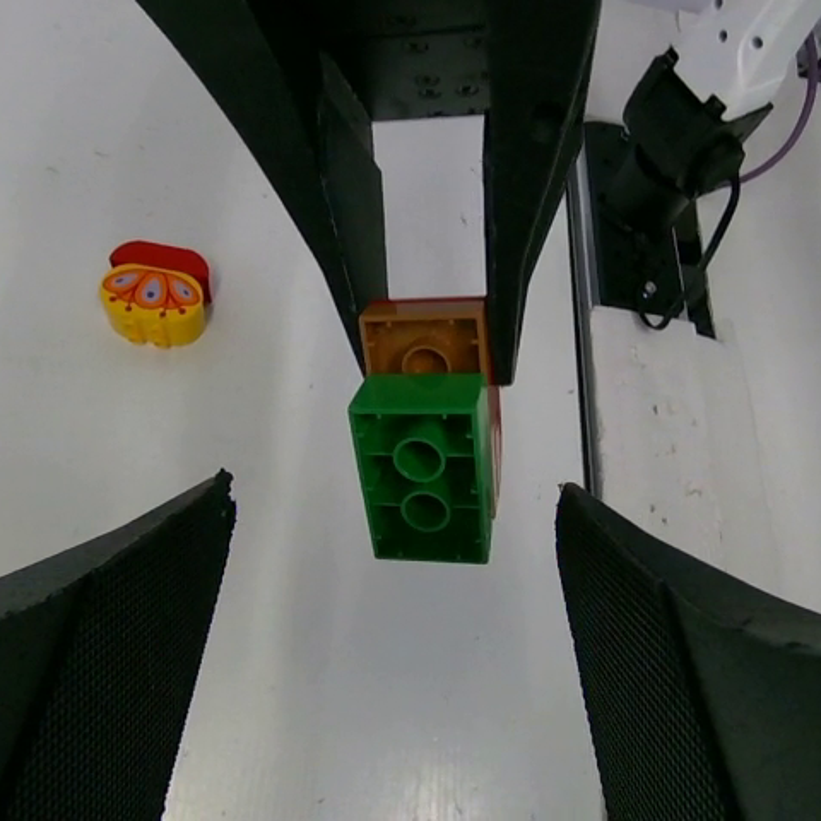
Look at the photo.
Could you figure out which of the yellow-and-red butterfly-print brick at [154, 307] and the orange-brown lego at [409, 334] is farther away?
Looks like the yellow-and-red butterfly-print brick.
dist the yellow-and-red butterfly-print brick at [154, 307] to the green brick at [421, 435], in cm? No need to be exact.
Just about 32 cm.
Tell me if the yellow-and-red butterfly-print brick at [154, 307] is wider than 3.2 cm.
yes
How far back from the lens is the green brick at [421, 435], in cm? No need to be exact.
Maybe 16 cm.
